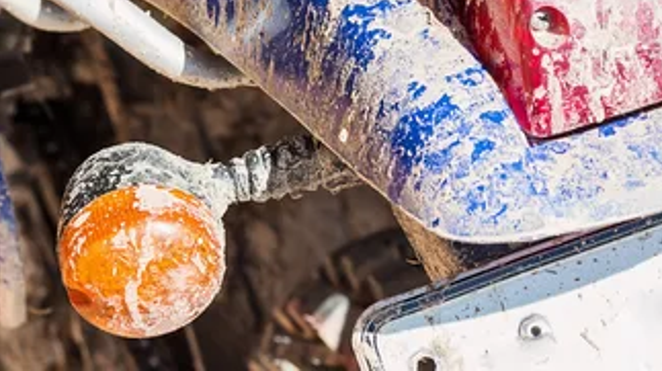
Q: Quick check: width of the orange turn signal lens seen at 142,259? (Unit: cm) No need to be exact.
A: 6cm
